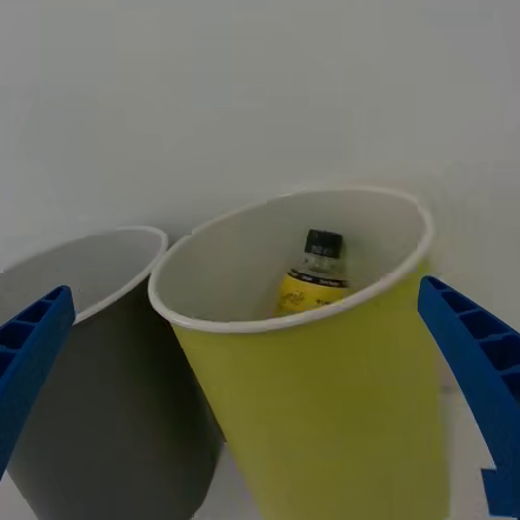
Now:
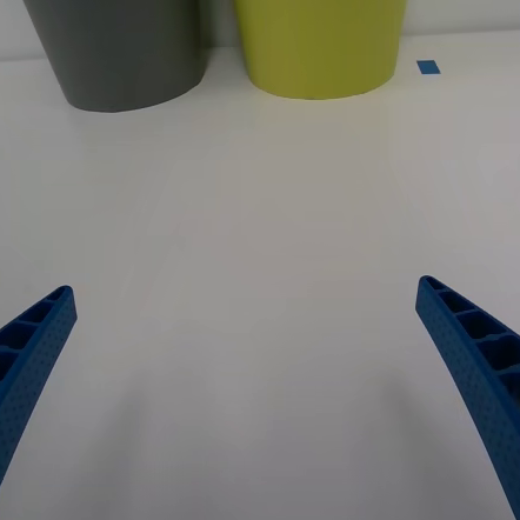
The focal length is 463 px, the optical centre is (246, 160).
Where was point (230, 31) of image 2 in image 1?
hidden
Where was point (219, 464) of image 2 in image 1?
out of view
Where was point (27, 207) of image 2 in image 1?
out of view
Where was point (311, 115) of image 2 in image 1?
out of view
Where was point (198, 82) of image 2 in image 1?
[202, 500]
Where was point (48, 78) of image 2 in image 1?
hidden
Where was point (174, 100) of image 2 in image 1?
out of view
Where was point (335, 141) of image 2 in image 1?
out of view
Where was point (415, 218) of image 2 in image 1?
out of view
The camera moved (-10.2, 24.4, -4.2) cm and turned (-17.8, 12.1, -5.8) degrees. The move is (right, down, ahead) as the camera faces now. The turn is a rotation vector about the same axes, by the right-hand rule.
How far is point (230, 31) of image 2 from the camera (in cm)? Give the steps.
Match in image 1: hidden, so can't triangulate
Depth by eye ≈ 57.9 cm
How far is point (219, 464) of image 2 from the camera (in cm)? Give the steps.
Match in image 1: out of view, so can't triangulate
Depth by eye ≈ 18.1 cm
